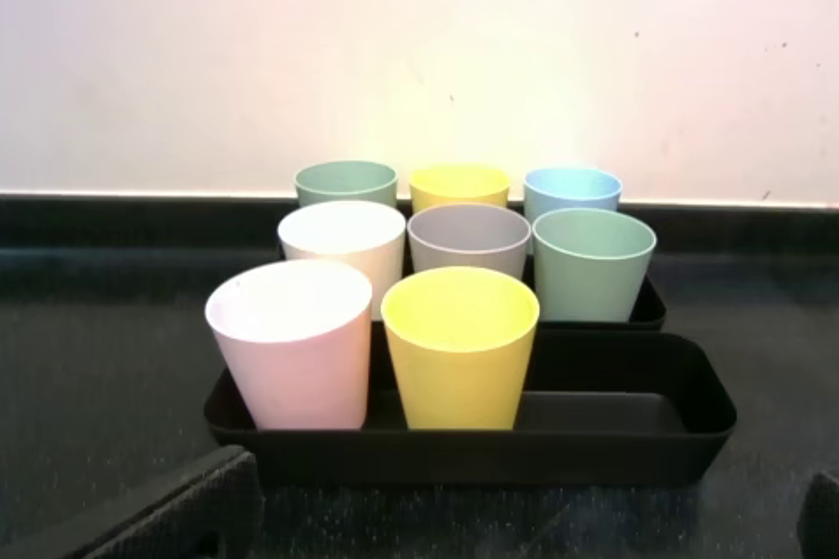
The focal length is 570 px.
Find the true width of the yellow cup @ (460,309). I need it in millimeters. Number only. 62
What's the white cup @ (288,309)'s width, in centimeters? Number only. 6.7
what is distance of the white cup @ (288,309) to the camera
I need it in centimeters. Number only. 30.2
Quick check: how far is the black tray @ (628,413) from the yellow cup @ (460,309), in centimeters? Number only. 12.3
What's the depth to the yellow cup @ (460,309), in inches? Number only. 12.0
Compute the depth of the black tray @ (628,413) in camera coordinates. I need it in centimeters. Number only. 34.5
